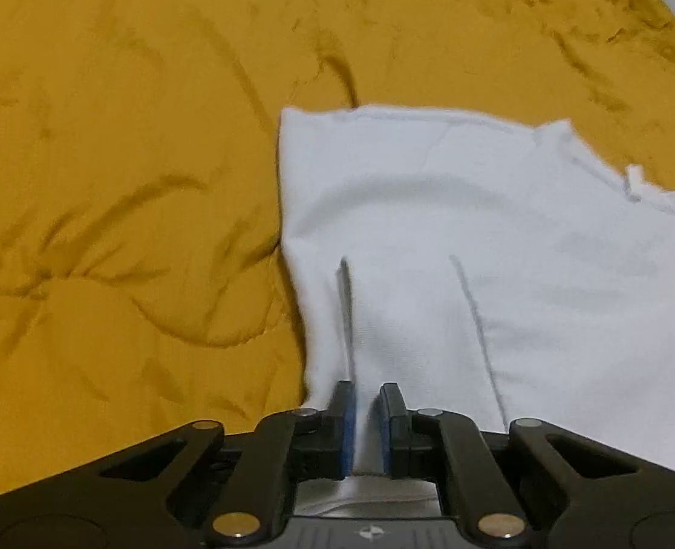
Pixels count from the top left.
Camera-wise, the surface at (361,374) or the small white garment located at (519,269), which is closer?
the surface at (361,374)
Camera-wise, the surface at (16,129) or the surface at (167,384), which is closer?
the surface at (167,384)
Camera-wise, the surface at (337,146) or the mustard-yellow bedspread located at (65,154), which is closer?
the mustard-yellow bedspread located at (65,154)
